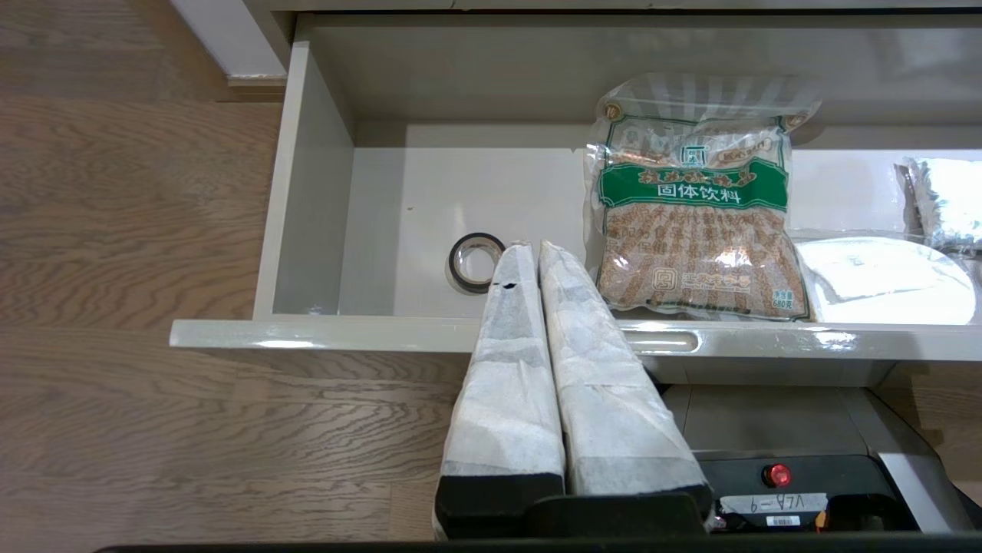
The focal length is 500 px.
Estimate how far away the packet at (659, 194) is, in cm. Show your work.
True span ≈ 20.8 cm
Endpoints: (587, 192), (788, 198)
Span in the image = √((788 − 587)² + (198 − 192)²) = 201 px
Depth = focal length × true span ÷ span in the image = 500 × 20.8 ÷ 201 = 51.7 cm
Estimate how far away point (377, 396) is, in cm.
93.2
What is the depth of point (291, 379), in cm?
93.1
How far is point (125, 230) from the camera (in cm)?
103.4
